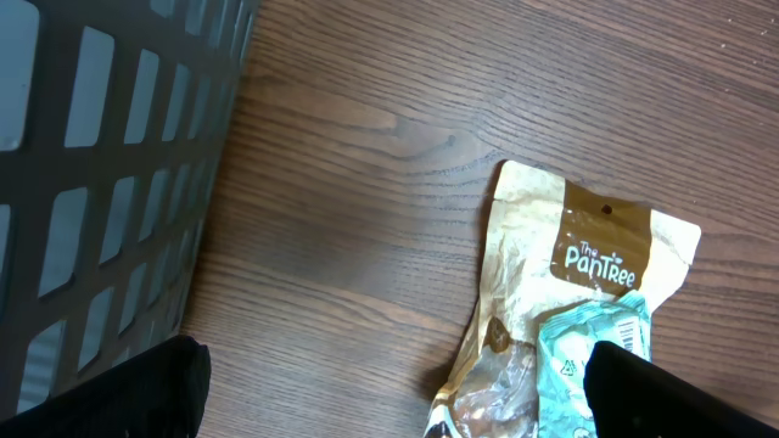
Where should a text box go to avoid covering the snack bag at (x=582, y=247), right or left?
Left.
To move the grey basket at (x=119, y=67) away from the middle of the image, do I slide it right or left?
Left.
